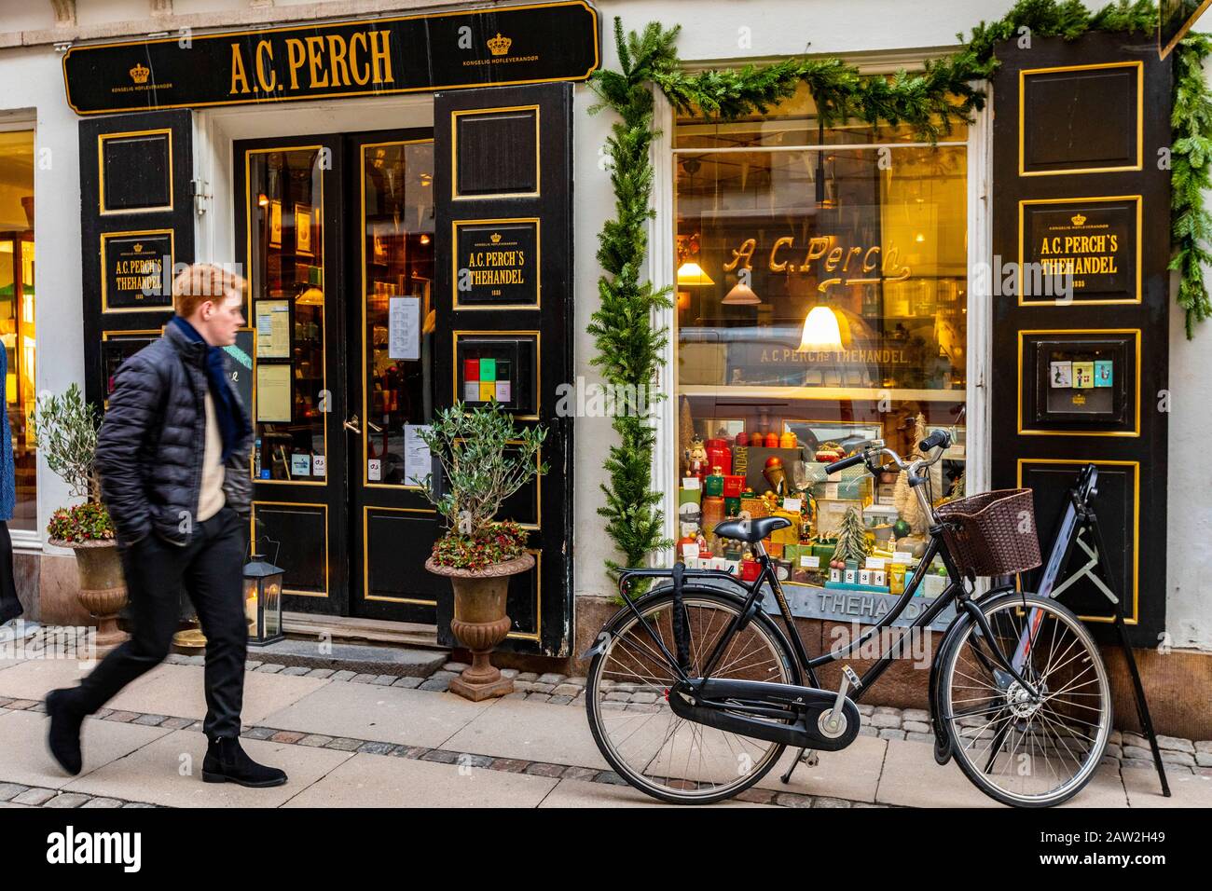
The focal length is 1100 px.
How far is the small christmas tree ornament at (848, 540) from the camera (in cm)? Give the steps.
Edges: (860, 509), (845, 567)
Actual span ≈ 34.3 cm
Span in the image = √((860 - 845)² + (567 - 509)²) = 60 px
Distance from the camera = focal length × actual span / span in the image = 1100 × 34.3 / 60 = 628.8 cm
